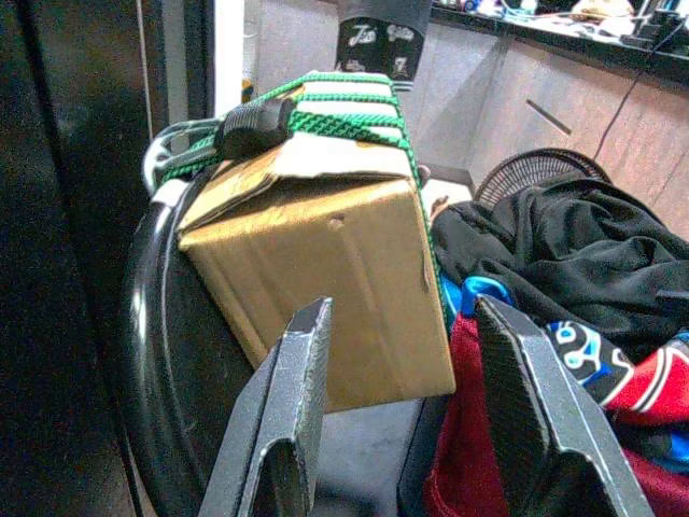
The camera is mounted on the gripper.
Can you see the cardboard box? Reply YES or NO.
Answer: YES.
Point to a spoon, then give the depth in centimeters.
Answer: There isn't a spoon in this view.
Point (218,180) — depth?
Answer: Depth: 23.8 cm.
